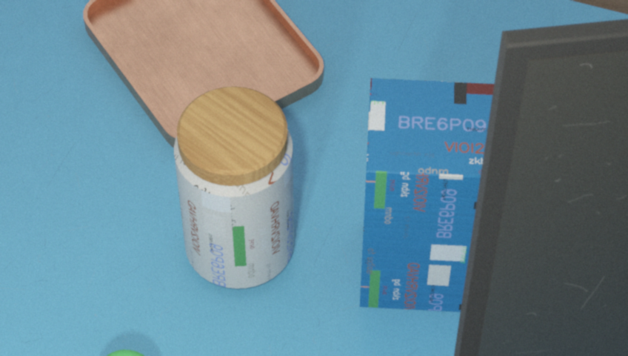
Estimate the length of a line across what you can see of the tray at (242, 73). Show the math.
Real size ~ 14.5 cm
Opposite edges: (117, 73), (323, 73)
Size in the image = 323 - 117 = 206 px
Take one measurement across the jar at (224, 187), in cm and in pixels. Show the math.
Real size ~ 7.0 cm
Opposite edges: (178, 189), (293, 185)
Size in the image = sqrt((293 - 178)**2 + (189 - 185)**2) = 115 px
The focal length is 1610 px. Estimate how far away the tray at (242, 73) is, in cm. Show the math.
Distance from the camera = focal length * real size / size in the image = 1610 * 14.5 / 206 = 113.3 cm
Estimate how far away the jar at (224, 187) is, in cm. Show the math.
Distance from the camera = focal length * real size / size in the image = 1610 * 7.0 / 115 = 98.0 cm
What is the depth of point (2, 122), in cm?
112.0
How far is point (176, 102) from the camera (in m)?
1.127
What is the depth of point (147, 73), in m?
1.142
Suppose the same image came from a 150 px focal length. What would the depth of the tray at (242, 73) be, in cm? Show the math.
Distance from the camera = focal length * real size / size in the image = 150 * 14.5 / 206 = 10.6 cm
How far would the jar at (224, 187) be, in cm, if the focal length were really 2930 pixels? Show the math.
Distance from the camera = focal length * real size / size in the image = 2930 * 7.0 / 115 = 178.3 cm
